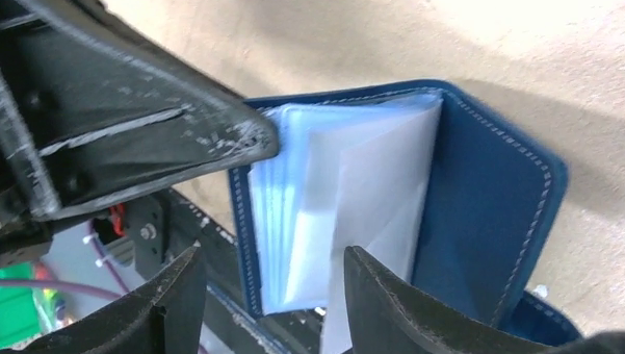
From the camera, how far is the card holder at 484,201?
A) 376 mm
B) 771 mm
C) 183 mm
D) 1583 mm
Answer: C) 183 mm
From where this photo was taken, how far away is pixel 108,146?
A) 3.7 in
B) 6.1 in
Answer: B) 6.1 in
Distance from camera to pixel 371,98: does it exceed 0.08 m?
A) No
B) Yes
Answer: B) Yes
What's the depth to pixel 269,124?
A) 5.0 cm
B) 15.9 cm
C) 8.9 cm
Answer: B) 15.9 cm
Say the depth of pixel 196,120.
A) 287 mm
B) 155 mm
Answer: B) 155 mm
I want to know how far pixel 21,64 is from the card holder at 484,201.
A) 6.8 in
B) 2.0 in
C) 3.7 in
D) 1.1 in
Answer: A) 6.8 in
